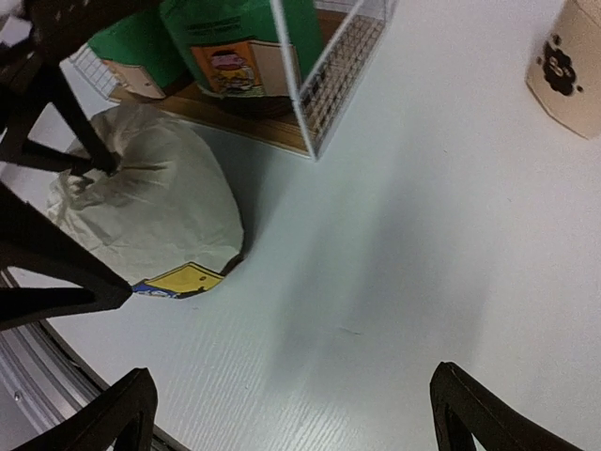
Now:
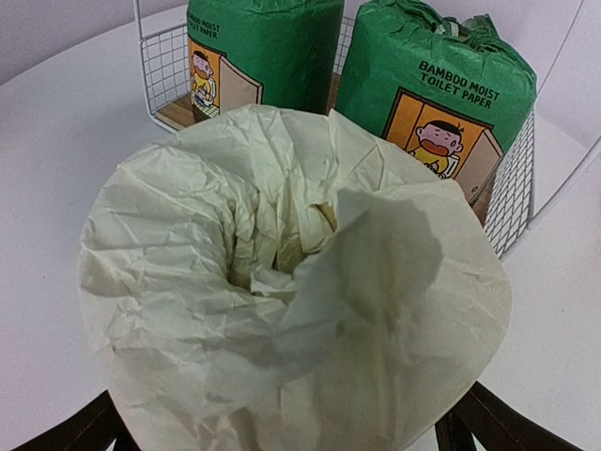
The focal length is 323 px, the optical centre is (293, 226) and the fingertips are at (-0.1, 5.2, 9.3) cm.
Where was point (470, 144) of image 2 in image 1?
[248, 54]
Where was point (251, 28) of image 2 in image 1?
[113, 40]
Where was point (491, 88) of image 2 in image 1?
[231, 16]
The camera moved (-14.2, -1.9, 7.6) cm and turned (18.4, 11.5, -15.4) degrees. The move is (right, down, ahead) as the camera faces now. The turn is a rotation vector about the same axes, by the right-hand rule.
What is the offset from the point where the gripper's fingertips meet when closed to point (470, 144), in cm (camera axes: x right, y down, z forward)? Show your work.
Same point in image 1: (248, 54)
Lens distortion: too large to triangulate
Depth ≈ 14.7 cm
Right of the camera ≈ 9.2 cm
Down from the camera ≈ -4.3 cm
From the fingertips = (right, down, depth) - fingertips = (9.2, -4.3, 14.7) - (-0.1, 5.2, 9.3) = (9.3, -9.5, 5.4) cm
Between the fingers? no
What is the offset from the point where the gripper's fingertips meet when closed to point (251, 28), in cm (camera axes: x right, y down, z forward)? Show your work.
Same point in image 1: (113, 40)
Lens distortion: too large to triangulate
Depth ≈ 16.1 cm
Right of the camera ≈ -2.5 cm
Down from the camera ≈ -11.3 cm
From the fingertips = (right, down, depth) - fingertips = (-2.5, -11.3, 16.1) - (-0.1, 5.2, 9.3) = (-2.4, -16.5, 6.8) cm
Between the fingers? no
